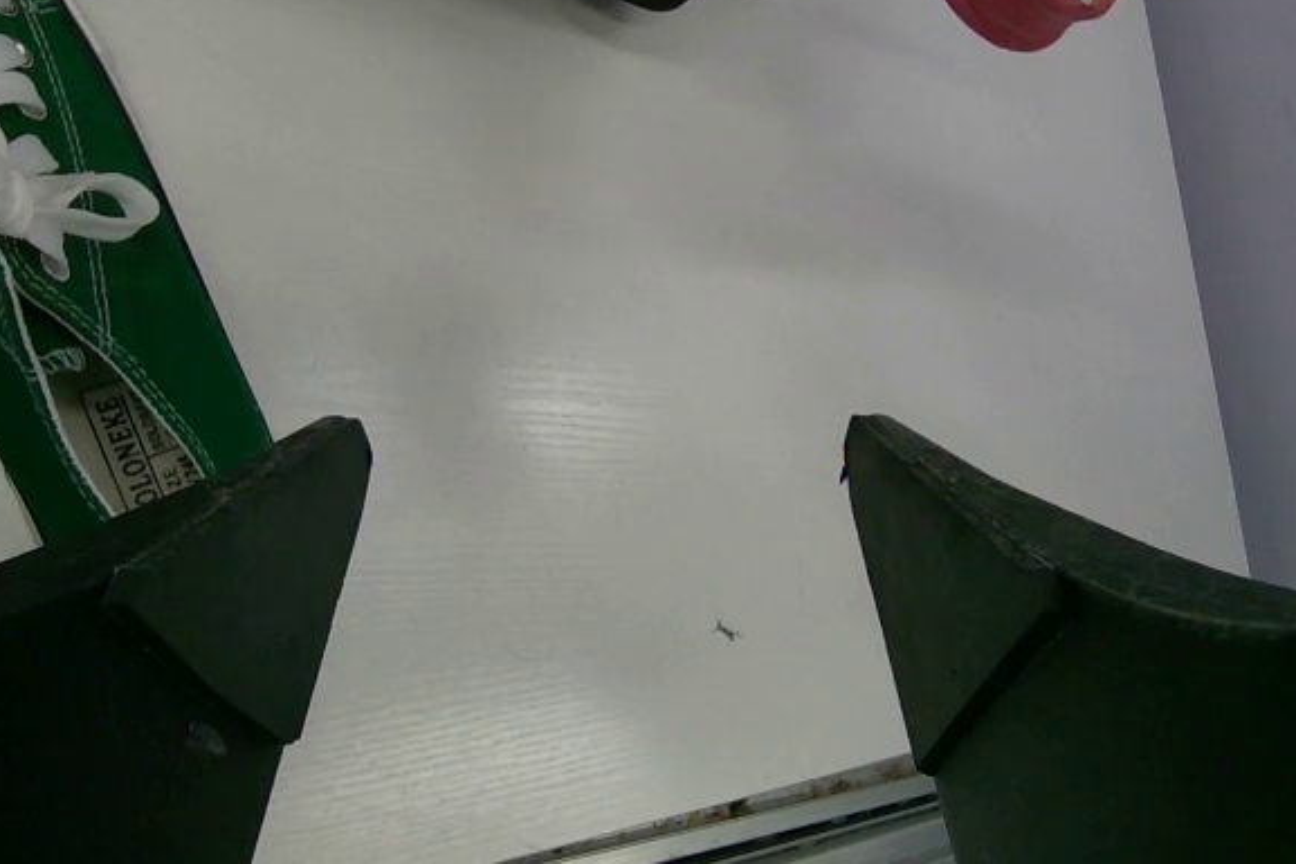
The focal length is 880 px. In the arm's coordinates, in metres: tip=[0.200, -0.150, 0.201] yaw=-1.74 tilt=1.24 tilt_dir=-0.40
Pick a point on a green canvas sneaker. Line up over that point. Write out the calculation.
Green canvas sneaker: at (81, 391)
Where the gripper would land: (313, 516)
Error right in the picture ≈ -0.076 m
Error up in the picture ≈ 0.033 m
Picture right, in the arm's axes = (cos(yaw), sin(yaw)) = (cos(-1.74), sin(-1.74)) = (-0.168, -0.986)
Picture up, in the arm's axes = (-sin(yaw), cos(yaw)) = (0.986, -0.168)
Move = error right × picture right + error up × picture up = -0.076 × (-0.168, -0.986) + 0.033 × (0.986, -0.168) = (0.045, 0.069) m
New position = tip + move = (0.200, -0.150) + (0.045, 0.069) = (0.245, -0.081) m
Distance to move = √(0.045² + 0.069²) = 0.082 m
Lined up already (within 0.02 m)? 0.082 ≥ 0.02, so no
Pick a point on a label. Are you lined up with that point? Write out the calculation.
Label: at (147, 458)
Where the gripper would land: (313, 516)
Error right in the picture ≈ -0.055 m
Error up in the picture ≈ 0.014 m
Picture right, in the arm's axes = (cos(yaw), sin(yaw)) = (cos(-1.74), sin(-1.74)) = (-0.168, -0.986)
Picture up, in the arm's axes = (-sin(yaw), cos(yaw)) = (0.986, -0.168)
Move = error right × picture right + error up × picture up = -0.055 × (-0.168, -0.986) + 0.014 × (0.986, -0.168) = (0.023, 0.052) m
New position = tip + move = (0.200, -0.150) + (0.023, 0.052) = (0.223, -0.098) m
Distance to move = √(0.023² + 0.052²) = 0.057 m
Lined up (within 0.02 m)? 0.057 ≥ 0.02, so no
